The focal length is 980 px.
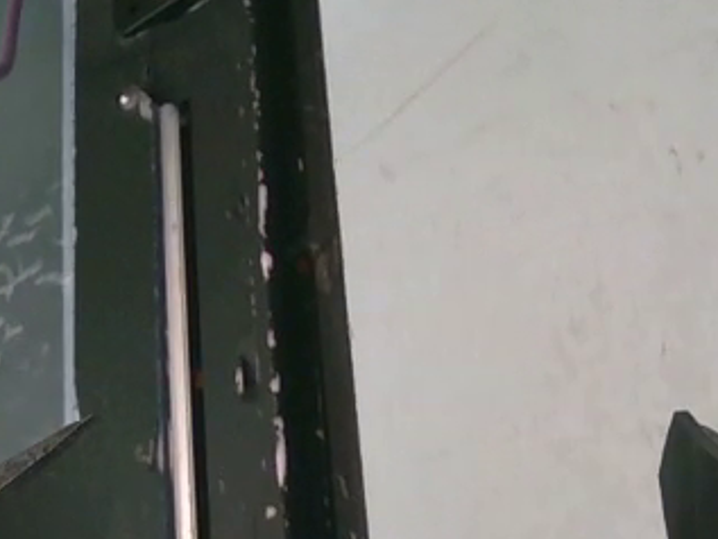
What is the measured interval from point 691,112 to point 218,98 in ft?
0.69

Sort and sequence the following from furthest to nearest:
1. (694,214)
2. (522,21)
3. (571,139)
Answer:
1. (522,21)
2. (571,139)
3. (694,214)

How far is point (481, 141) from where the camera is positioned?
33.2 centimetres

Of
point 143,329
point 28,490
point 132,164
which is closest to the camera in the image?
point 28,490

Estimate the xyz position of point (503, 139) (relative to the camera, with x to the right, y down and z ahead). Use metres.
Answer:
(0.048, -0.043, 0.326)

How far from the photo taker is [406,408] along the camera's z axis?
32.6cm

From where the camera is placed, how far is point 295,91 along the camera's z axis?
40.9 centimetres

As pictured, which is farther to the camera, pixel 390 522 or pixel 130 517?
pixel 130 517

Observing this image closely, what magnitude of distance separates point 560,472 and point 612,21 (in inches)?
5.56

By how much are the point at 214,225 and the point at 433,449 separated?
0.15 metres

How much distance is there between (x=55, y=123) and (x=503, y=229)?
272 mm

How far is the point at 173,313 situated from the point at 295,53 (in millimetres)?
120

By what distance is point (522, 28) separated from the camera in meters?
0.33

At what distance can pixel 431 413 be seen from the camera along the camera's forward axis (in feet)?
1.05

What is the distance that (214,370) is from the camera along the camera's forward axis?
0.39 metres

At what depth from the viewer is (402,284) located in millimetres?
340

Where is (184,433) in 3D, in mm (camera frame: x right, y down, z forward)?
(-69, 66, 388)

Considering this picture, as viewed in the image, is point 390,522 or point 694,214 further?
point 390,522

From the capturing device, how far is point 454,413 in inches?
12.36

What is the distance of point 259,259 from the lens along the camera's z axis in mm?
386

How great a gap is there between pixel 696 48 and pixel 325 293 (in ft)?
0.52

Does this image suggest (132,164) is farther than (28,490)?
Yes

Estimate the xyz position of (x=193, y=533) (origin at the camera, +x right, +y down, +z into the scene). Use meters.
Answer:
(-0.064, 0.102, 0.373)
